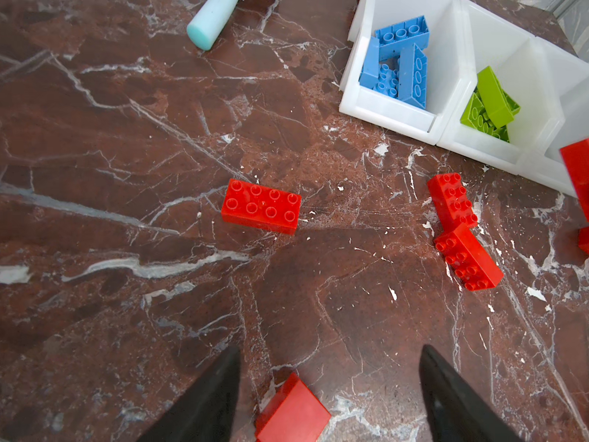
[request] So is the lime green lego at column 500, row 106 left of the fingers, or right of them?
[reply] Right.
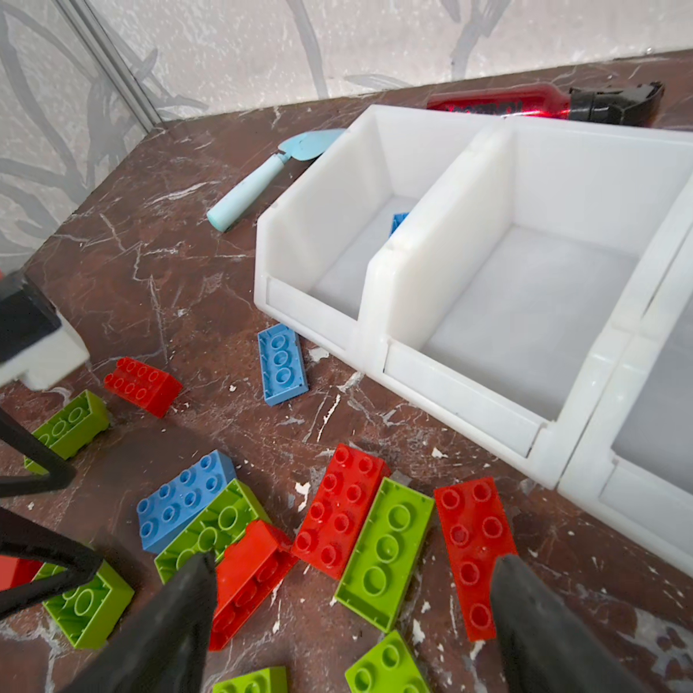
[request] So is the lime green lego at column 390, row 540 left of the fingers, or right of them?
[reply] Right.
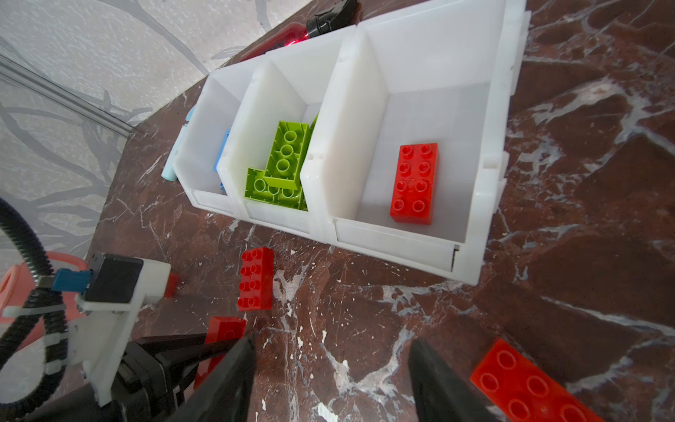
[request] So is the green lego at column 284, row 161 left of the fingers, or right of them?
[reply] Left.
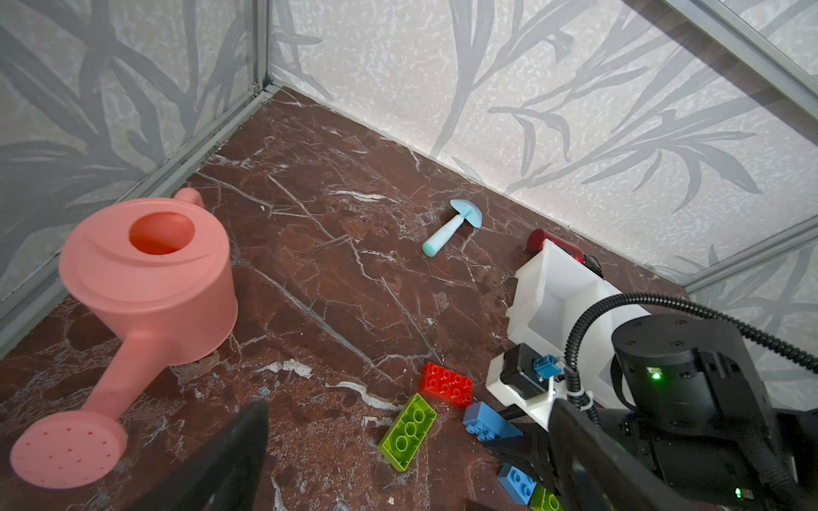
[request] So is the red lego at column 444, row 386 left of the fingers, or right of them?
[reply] Right.
